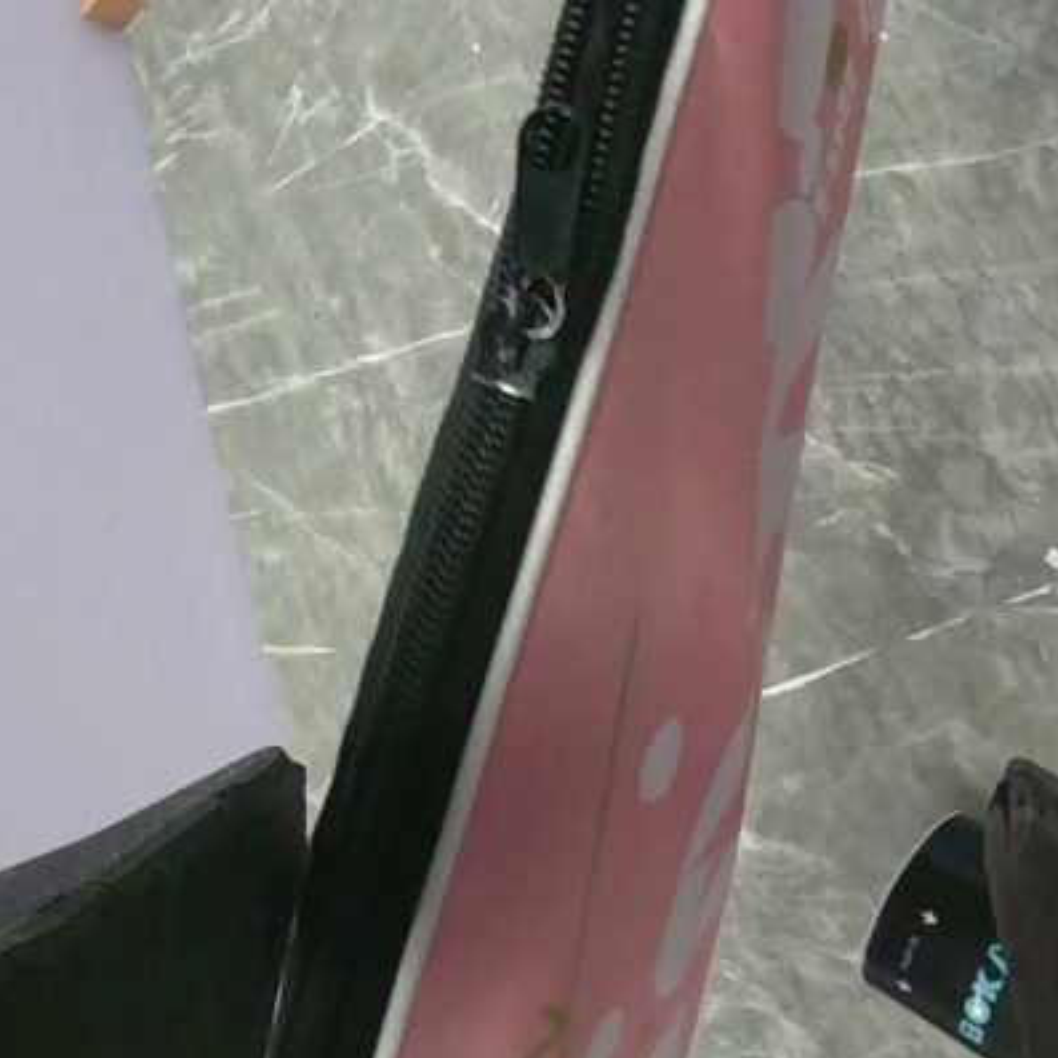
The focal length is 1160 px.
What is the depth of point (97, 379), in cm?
63.8
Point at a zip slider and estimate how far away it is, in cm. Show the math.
Position in the image: (552, 139)
Endpoints: (512, 394), (564, 106)
Span in the image = √((564 − 512)² + (394 − 106)²) = 293 px
Actual span ≈ 3.1 cm
Depth = focal length × actual span ÷ span in the image = 1160 × 3.1 ÷ 293 = 12.3 cm
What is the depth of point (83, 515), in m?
0.61
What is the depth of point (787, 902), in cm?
46.3
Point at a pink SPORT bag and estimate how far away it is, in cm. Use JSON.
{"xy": [624, 401], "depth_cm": 12.6}
